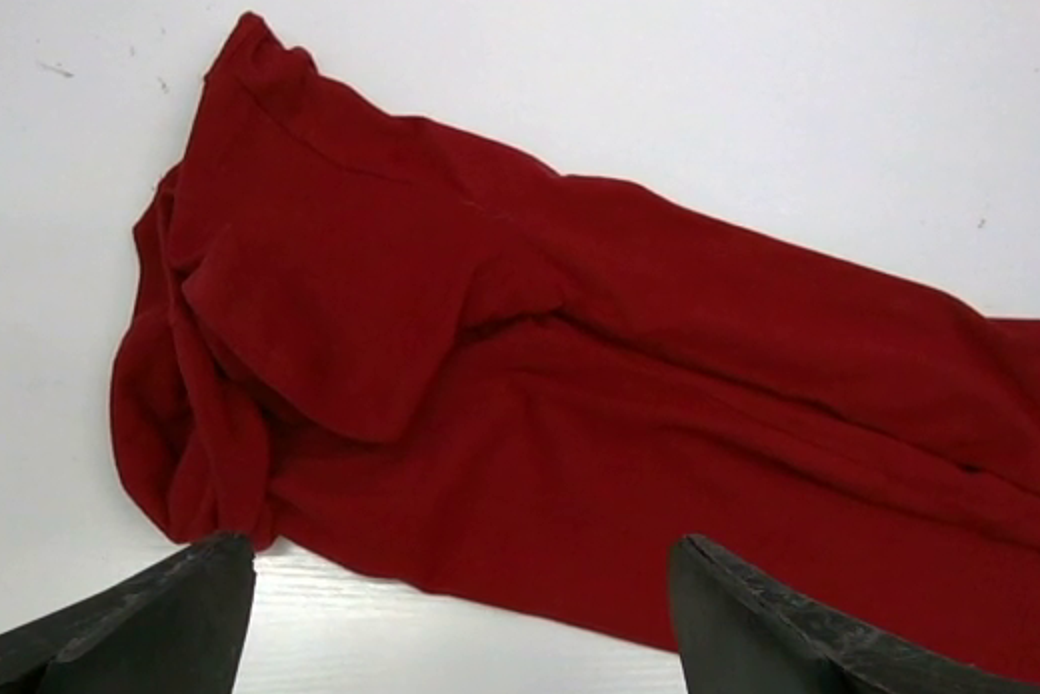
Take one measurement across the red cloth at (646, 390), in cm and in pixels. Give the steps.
Real span ≈ 22.3 cm
Endpoints: (594, 628), (687, 210)
Span in the image = √((687 - 594)² + (628 - 210)²) = 428 px
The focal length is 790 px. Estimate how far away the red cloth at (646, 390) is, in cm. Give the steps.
Distance from the camera = focal length × real span / span in the image = 790 × 22.3 / 428 = 41.2 cm
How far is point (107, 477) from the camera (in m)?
0.374
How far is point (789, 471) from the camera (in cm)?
39.4
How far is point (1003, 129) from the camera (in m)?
0.454
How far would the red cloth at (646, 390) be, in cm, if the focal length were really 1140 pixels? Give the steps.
Distance from the camera = focal length × real span / span in the image = 1140 × 22.3 / 428 = 59.4 cm
